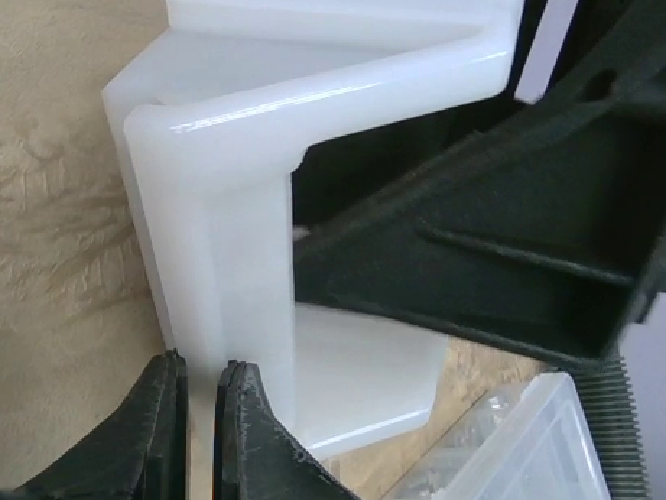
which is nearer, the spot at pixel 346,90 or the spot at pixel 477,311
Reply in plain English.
The spot at pixel 346,90 sits closer.
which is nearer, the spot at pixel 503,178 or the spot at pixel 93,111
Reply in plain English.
The spot at pixel 503,178 sits closer.
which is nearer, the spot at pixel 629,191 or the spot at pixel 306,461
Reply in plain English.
The spot at pixel 306,461 sits closer.
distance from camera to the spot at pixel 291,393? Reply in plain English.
I'd say 157 mm.
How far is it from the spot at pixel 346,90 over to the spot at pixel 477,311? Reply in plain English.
Close to 70 mm.
